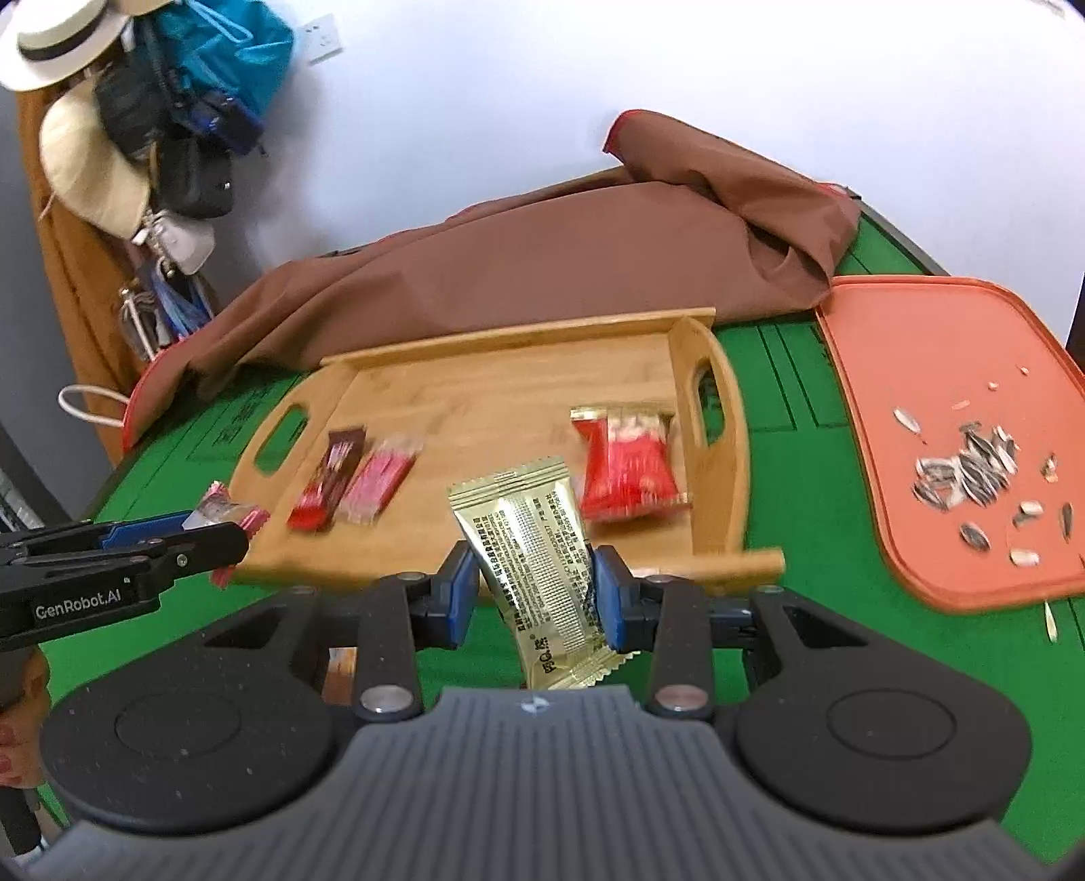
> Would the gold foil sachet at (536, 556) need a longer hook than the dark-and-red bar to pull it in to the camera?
No.
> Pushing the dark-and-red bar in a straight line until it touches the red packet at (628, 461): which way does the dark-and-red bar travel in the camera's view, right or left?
Right.
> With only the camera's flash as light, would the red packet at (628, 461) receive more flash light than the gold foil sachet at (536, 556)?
No.
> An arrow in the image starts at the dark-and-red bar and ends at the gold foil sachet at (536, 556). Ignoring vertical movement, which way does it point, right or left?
Right.
